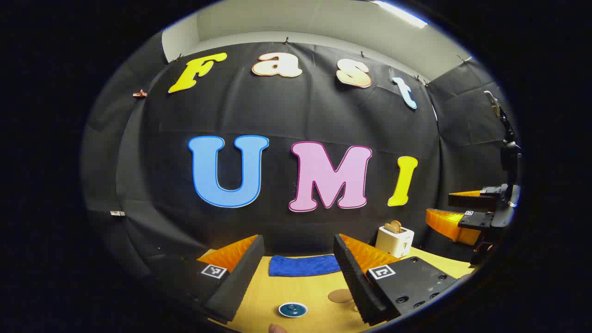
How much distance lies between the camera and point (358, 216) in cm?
64.3

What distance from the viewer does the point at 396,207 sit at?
66.2 cm

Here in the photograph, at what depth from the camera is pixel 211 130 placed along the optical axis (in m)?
0.514

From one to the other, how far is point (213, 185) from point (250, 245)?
49.3 centimetres

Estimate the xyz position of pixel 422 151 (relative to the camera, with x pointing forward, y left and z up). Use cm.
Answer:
(64.7, -72.6, 12.5)

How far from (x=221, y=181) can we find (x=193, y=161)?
0.513 feet

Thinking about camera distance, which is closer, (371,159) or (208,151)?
(208,151)

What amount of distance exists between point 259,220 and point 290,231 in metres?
0.145

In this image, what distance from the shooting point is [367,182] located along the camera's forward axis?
24.87 inches

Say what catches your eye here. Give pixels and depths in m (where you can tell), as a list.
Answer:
- folded blue cloth [304,265]: 0.577 m
- wooden table [305,289]
- round brown coaster [340,295]
- white toaster [394,241]: 0.524 m
- dark blue teacup lid [293,309]

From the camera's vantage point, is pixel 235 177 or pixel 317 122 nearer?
pixel 235 177

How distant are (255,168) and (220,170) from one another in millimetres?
138

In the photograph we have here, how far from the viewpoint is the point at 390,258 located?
0.244ft

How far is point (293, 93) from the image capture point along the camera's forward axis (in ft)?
1.865

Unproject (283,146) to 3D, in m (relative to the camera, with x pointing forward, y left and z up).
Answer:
(0.571, 0.062, 0.100)

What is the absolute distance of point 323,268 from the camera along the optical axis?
53.1 centimetres

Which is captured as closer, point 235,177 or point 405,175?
point 235,177

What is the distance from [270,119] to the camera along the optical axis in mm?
560
